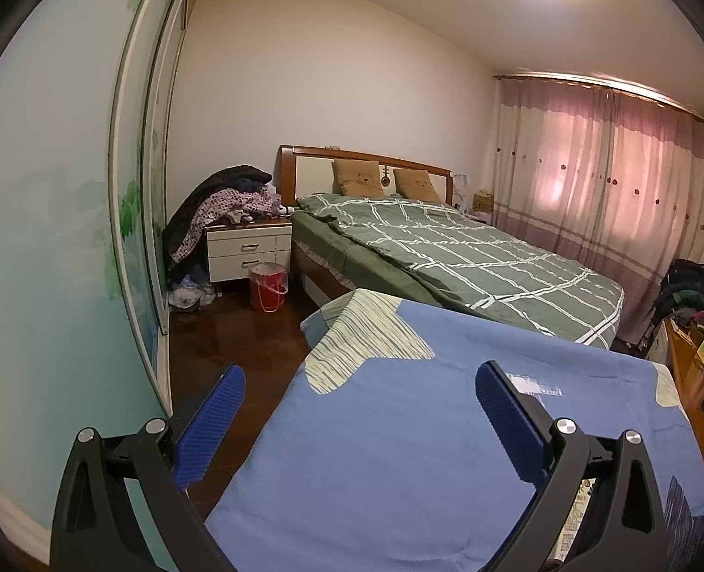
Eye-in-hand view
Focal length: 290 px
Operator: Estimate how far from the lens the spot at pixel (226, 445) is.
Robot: 93 centimeters.
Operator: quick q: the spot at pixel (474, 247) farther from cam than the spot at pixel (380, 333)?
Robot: Yes.
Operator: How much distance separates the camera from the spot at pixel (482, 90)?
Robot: 280 centimeters.
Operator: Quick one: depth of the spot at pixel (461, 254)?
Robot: 153 centimeters.
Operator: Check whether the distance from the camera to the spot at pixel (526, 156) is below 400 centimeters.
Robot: Yes.
